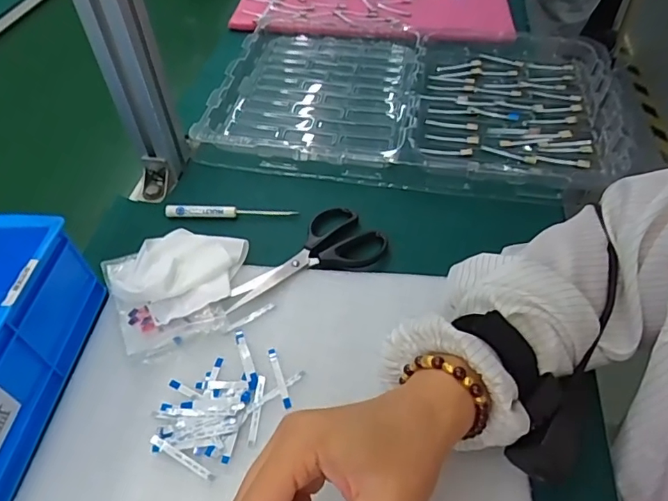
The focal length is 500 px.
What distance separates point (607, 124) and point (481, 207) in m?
0.19

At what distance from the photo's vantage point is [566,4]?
109.5cm

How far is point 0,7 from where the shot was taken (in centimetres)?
116.2

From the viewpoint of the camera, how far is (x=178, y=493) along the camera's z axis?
32.8 cm

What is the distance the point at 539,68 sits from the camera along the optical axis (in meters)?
0.65

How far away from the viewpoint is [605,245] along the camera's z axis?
0.36m

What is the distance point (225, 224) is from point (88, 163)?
30.1 cm

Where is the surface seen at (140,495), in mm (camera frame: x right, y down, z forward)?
(-126, 159, 328)

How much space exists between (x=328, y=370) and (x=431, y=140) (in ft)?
1.00

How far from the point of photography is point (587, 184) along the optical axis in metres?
0.50

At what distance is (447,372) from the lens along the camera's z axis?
0.30 metres

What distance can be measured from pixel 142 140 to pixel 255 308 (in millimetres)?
229

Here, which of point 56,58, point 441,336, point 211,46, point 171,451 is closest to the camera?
point 441,336

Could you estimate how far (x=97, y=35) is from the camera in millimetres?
440

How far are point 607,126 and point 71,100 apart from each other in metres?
0.64

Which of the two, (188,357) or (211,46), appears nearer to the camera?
(188,357)

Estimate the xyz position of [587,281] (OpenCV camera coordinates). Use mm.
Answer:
(176, 22, 350)

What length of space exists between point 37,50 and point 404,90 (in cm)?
43.6

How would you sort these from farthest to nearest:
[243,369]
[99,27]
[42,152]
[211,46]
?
[211,46] → [42,152] → [99,27] → [243,369]

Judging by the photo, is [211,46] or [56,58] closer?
[56,58]

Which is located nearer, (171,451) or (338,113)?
(171,451)

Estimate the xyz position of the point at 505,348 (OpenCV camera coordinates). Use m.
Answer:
(0.107, 0.061, 0.315)

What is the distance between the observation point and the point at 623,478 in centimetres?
33.8
